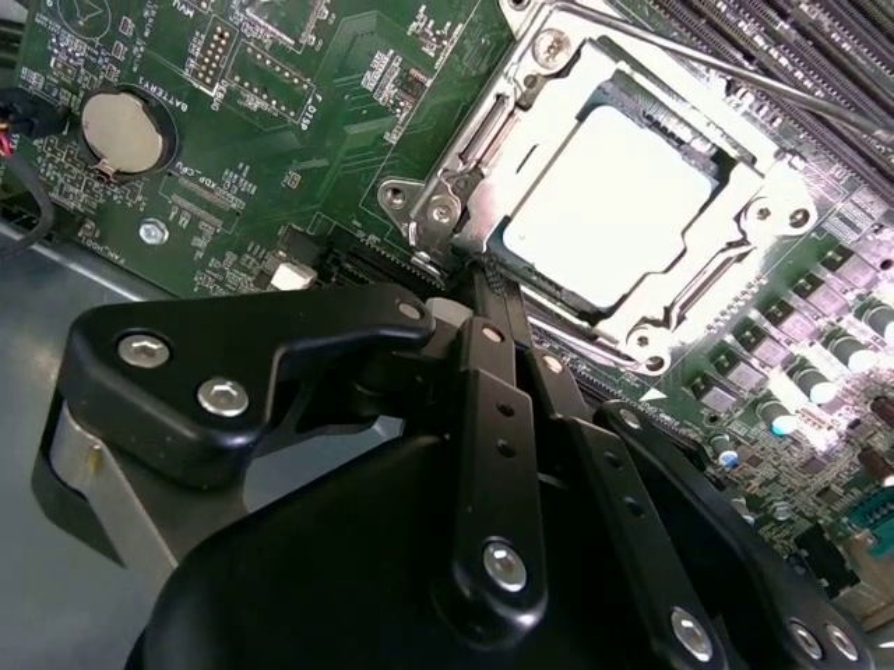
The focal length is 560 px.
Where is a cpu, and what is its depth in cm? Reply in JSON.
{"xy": [611, 211], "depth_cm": 14.2}
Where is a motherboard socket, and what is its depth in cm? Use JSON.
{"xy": [461, 154], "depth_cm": 14.0}
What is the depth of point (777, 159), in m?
0.14
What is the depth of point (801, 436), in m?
0.19
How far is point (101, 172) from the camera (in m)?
0.14
